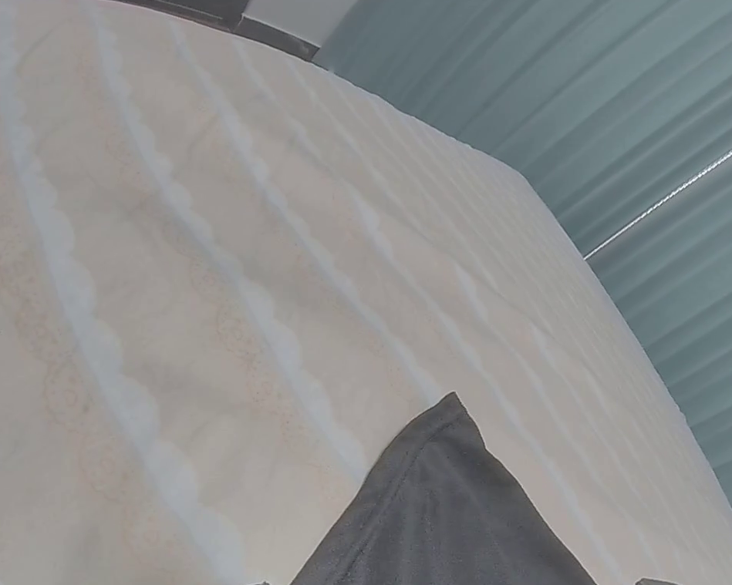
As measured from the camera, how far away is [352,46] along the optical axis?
1.967 metres

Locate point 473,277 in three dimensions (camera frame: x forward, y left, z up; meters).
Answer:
(0.409, -0.109, 0.018)

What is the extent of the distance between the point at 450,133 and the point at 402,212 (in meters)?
1.424

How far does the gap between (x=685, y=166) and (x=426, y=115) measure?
1055 mm

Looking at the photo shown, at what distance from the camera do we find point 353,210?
341mm

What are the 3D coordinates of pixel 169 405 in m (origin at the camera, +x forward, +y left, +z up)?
(0.150, 0.079, -0.040)

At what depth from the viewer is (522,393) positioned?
12.75 inches

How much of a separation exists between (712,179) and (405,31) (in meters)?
1.431

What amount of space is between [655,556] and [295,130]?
572mm

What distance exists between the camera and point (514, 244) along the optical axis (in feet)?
2.023

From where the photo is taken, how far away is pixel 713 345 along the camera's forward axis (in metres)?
1.080

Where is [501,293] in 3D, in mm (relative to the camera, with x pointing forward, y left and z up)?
(436, -150, 3)

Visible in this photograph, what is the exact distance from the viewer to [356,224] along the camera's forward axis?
0.329 metres

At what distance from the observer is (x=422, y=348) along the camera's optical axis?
27.4cm

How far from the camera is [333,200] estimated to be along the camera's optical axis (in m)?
0.331

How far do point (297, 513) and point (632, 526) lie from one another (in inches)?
14.63

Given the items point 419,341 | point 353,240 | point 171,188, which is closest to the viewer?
point 171,188

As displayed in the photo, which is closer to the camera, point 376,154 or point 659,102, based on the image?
point 376,154

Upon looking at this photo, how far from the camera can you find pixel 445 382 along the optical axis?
26.5cm

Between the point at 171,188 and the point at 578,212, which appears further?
the point at 578,212

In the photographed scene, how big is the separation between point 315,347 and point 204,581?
4.95 inches

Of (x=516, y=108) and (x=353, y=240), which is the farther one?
(x=516, y=108)

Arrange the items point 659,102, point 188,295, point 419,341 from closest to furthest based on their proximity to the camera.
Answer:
1. point 188,295
2. point 419,341
3. point 659,102
